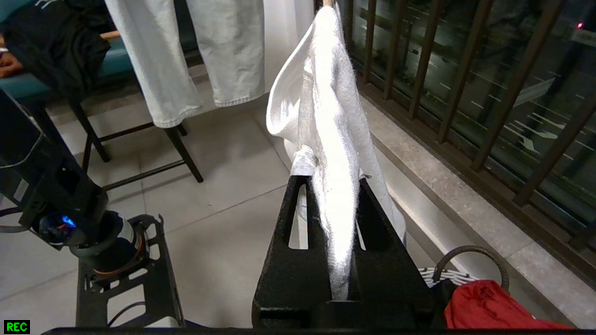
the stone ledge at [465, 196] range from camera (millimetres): 766
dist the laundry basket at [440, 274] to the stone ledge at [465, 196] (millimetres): 267
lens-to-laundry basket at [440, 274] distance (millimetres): 593
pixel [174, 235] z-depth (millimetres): 1127
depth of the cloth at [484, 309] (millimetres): 503
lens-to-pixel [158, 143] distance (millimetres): 1568
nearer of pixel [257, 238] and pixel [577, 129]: pixel [577, 129]
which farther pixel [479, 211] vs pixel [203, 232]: pixel [203, 232]
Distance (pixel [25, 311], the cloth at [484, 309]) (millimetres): 1345
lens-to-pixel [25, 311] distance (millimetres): 1000
